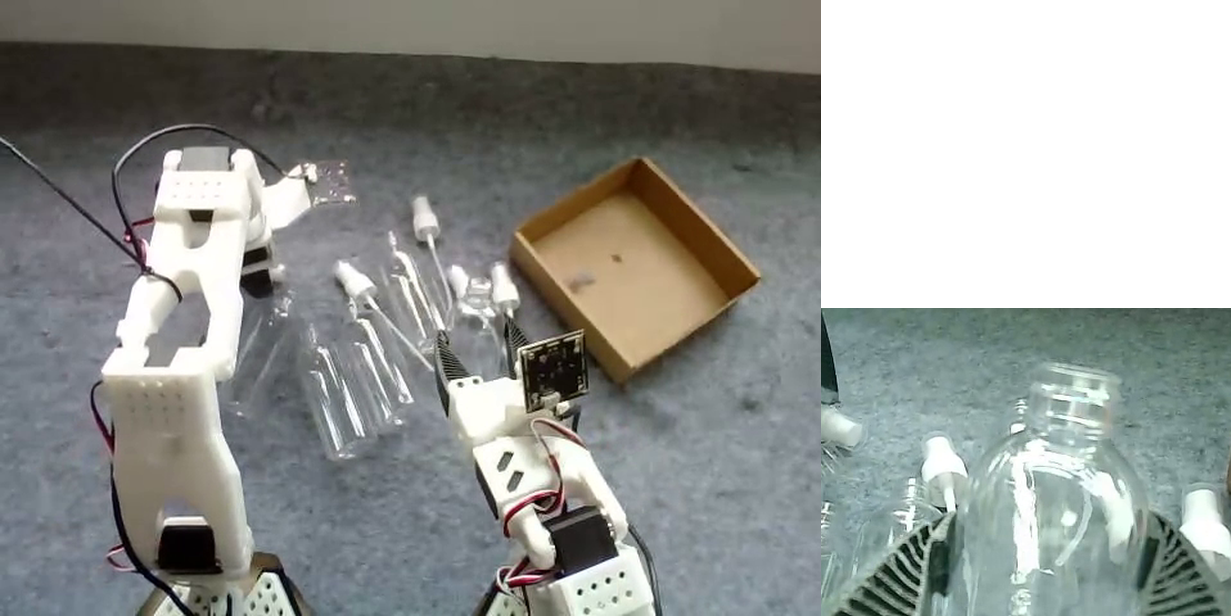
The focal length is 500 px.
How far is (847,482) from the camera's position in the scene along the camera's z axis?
273mm

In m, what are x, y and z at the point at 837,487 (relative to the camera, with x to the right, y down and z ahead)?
(-0.101, 0.014, 0.271)

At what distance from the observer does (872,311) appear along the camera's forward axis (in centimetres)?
39.6

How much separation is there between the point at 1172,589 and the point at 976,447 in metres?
0.19

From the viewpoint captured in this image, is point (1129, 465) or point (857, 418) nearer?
point (1129, 465)

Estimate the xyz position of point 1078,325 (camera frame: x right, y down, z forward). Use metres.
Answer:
(0.038, -0.099, 0.357)

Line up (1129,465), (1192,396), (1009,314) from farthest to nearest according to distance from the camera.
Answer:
(1009,314) → (1192,396) → (1129,465)

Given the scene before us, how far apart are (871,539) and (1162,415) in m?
0.17

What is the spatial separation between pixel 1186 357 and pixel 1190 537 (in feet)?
0.49

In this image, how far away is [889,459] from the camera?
0.924 feet

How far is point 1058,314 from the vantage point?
1.213ft

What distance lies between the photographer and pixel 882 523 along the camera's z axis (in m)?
0.25

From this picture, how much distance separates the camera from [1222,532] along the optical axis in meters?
0.21

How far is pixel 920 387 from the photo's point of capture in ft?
1.06

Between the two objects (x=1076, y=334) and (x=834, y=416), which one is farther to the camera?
(x=1076, y=334)

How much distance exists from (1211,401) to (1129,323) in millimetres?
95

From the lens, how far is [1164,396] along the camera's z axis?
29.7cm

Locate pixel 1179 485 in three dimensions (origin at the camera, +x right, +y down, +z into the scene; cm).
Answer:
(7.6, 1.2, 25.1)

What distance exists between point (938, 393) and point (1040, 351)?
0.250ft

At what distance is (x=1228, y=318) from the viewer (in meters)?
0.34

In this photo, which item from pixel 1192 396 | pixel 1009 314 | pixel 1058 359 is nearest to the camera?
pixel 1192 396

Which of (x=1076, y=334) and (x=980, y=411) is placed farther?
(x=1076, y=334)

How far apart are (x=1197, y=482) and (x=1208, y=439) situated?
0.03 metres
